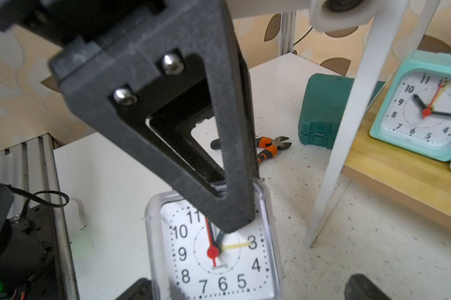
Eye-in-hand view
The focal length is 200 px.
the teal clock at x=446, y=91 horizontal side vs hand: Right.
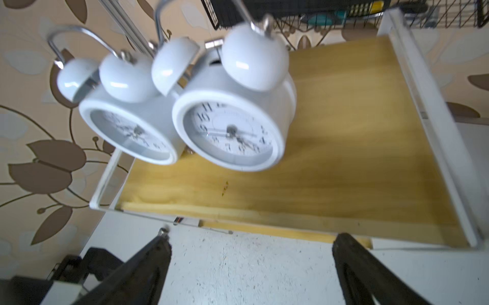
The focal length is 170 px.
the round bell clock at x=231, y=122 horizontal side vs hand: Left.
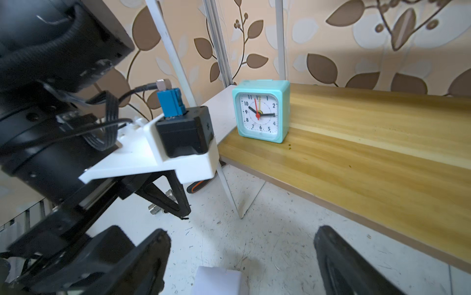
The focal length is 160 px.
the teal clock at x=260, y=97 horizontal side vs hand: Right.
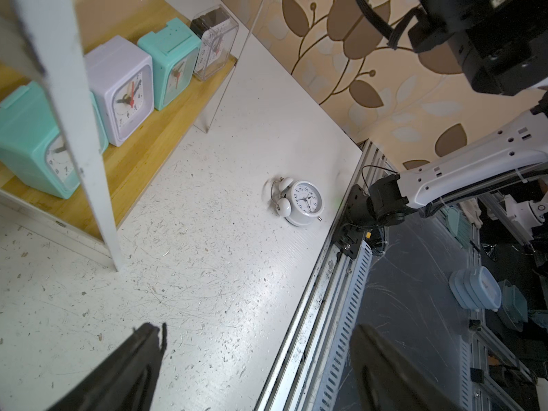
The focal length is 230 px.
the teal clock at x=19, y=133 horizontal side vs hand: Left.
